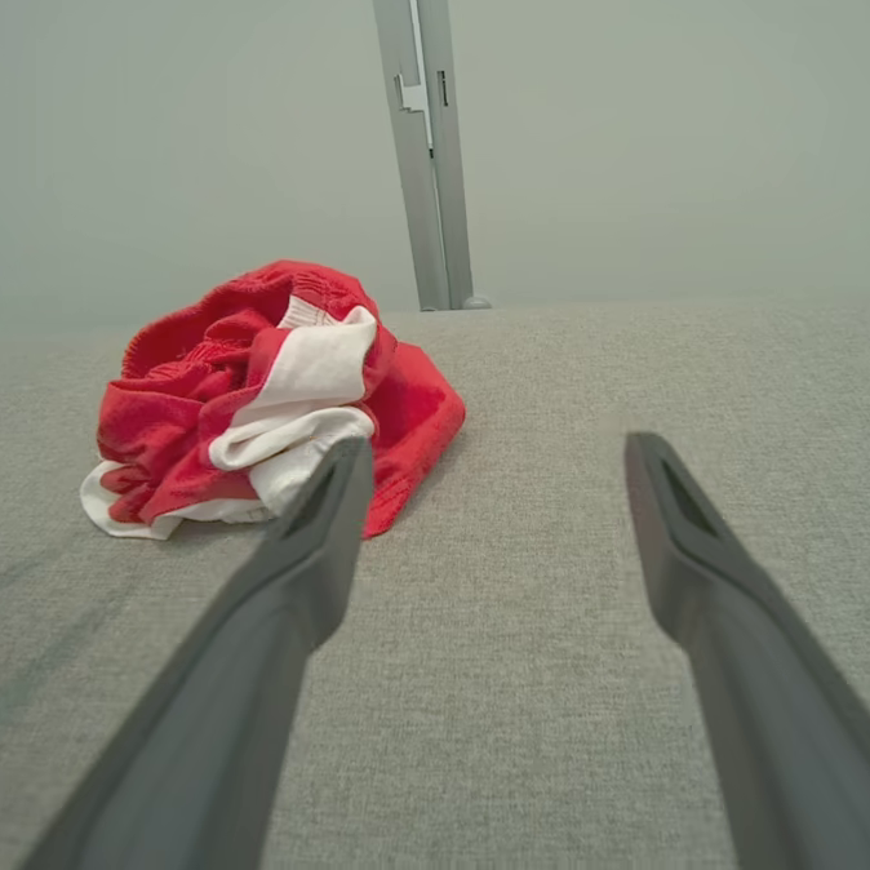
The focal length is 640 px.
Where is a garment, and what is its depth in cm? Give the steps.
Position in the image: (271, 371)
Edges: (102, 401), (458, 397)
Size in the image = sqrt((458 - 102)^2 + (401 - 397)^2) = 356 px
Actual size: about 15.2 cm
Depth = focal length * actual size / size in the image = 640 * 15.2 / 356 = 27.3 cm
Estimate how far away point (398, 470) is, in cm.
27.5
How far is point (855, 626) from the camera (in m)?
0.218
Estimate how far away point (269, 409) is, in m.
0.258
